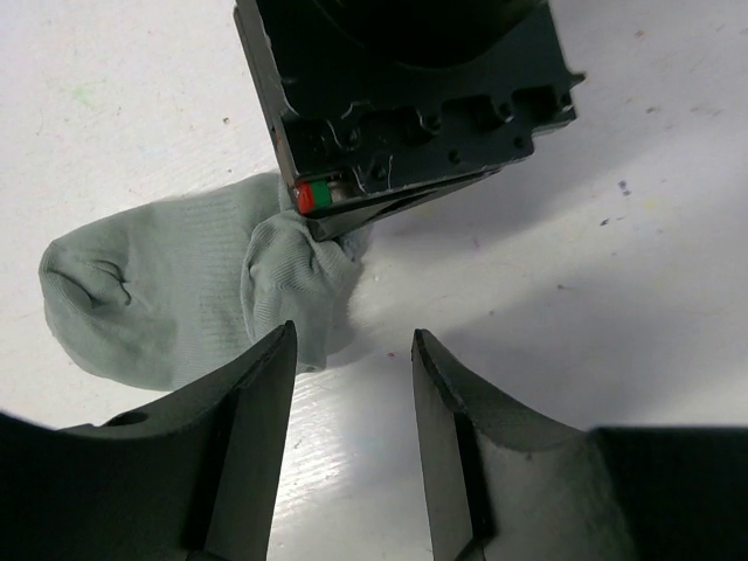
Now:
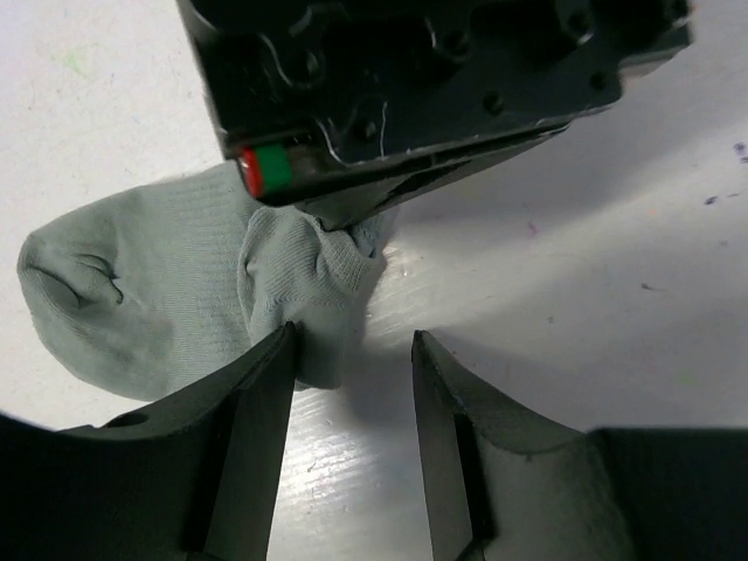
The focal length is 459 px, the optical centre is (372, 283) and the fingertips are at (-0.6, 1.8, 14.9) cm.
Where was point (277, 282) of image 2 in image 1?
[276, 282]
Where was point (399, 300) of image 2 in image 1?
[372, 300]
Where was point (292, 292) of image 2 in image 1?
[288, 292]
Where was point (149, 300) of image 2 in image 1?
[155, 302]
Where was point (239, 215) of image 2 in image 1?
[242, 228]
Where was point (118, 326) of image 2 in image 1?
[128, 323]
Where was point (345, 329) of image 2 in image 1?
[330, 323]
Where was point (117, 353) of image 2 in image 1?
[127, 347]
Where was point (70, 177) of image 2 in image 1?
[76, 195]
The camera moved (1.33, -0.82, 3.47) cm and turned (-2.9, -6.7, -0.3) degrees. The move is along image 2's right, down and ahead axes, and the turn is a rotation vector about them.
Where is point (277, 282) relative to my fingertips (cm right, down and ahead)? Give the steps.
Same point in image 1: (276, 282)
Lens distortion: small
With the camera's turn undone = (276, 282) rotated by (2.9, 6.7, 0.3) degrees = (331, 259)
Parallax in x = 331 − 277 = 54 px
Pixels from centre = 331 − 372 = -41 px
Depth = (focal length × move right − pixels from centre × move ahead) / parallax = (459 × 1.33 − (-41) × 3.47) / 54 = (610.47 − (-142.27)) / 54 = 752.74 / 54 = 13.9 cm
Right of the camera = (x − centre x) × depth / focal length = (277 − 372) × 13.9 / 459 = -2.9 cm
Down from the camera = (y − centre y) × depth / focal length = (282 − 283) × 13.9 / 459 = 0.0 cm
From the fingertips = (right, down, depth) − fingertips = (-2.9, 0.0, 13.9) − (-0.6, 1.8, 14.9) = (-2.3, -1.8, -1.0) cm
Between the fingers? no
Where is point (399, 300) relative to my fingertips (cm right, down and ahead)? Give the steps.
Same point in image 1: (372, 300)
Lens distortion: small
With the camera's turn undone = (372, 300) rotated by (2.9, 6.7, 0.3) degrees = (426, 277)
Parallax in x = 426 − 399 = 27 px
Pixels from centre = 426 − 372 = 54 px
Depth = (focal length × move right − pixels from centre × move ahead) / parallax = (459 × 1.33 − 54 × 3.47) / 27 = (610.47 − 187.38) / 27 = 423.09 / 27 = 15.7 cm
Right of the camera = (x − centre x) × depth / focal length = (399 − 372) × 15.7 / 459 = 0.9 cm
Down from the camera = (y − centre y) × depth / focal length = (300 − 283) × 15.7 / 459 = 0.6 cm
From the fingertips = (right, down, depth) − fingertips = (0.9, 0.6, 15.7) − (-0.6, 1.8, 14.9) = (1.5, -1.2, 0.8) cm
Between the fingers? maybe
